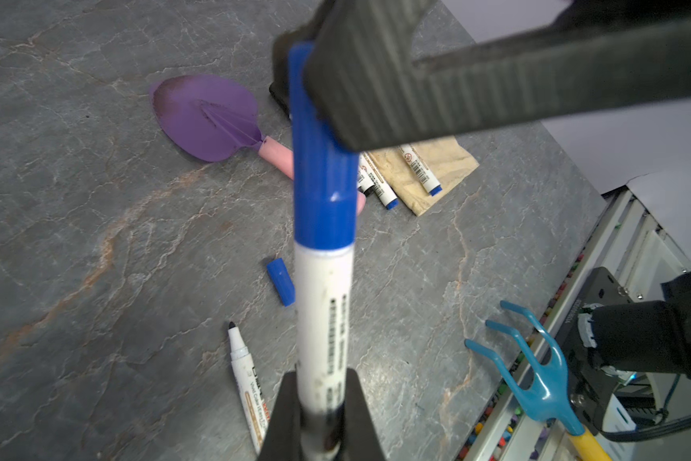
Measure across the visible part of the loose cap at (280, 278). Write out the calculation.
Real size ≈ 3.4 cm
Edge pixels: (272, 260), (292, 303)
Apparent size = √((292 - 272)² + (303 - 260)²) = 47 px
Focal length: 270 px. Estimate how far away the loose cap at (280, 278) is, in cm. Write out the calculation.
Distance = focal length × real size / apparent size = 270 × 3.4 / 47 = 19.5 cm
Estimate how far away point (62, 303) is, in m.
0.169
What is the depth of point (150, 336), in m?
0.178
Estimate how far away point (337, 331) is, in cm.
6.3
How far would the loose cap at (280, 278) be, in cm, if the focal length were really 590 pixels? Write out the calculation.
Distance = focal length × real size / apparent size = 590 × 3.4 / 47 = 42.7 cm
